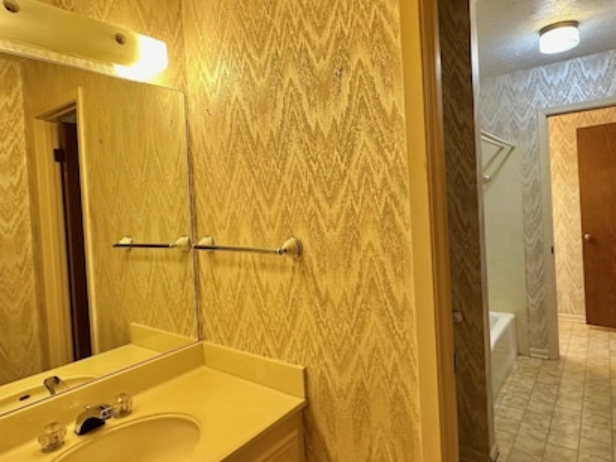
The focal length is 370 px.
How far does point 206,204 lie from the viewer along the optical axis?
1510 millimetres

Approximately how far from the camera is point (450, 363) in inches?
39.8

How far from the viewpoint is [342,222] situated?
1118 mm

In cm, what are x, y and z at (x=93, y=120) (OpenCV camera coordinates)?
(-72, -38, 131)

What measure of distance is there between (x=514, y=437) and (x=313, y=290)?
1819mm

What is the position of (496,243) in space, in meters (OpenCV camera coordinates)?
(1.68, 0.10, 3.18)

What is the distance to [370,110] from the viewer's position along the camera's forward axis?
1017 millimetres

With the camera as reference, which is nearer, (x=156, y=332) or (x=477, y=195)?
(x=156, y=332)

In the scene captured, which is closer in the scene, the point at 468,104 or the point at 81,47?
the point at 81,47

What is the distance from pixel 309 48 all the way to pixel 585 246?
388 centimetres

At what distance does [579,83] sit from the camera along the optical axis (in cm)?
272

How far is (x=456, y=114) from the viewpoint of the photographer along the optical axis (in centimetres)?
198

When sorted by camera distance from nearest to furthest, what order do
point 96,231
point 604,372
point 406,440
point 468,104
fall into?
point 406,440 < point 96,231 < point 468,104 < point 604,372

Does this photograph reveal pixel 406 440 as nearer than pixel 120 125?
Yes

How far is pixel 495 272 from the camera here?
10.6ft

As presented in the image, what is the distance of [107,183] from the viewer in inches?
53.7

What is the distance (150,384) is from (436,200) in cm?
118

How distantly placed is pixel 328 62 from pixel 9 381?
4.22 ft

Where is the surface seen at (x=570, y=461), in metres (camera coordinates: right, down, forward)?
(1.37, 1.19, 1.92)

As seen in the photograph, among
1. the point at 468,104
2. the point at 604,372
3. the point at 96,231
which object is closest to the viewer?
the point at 96,231

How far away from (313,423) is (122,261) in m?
0.87

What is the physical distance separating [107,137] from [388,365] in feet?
3.95

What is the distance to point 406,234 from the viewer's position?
99 cm
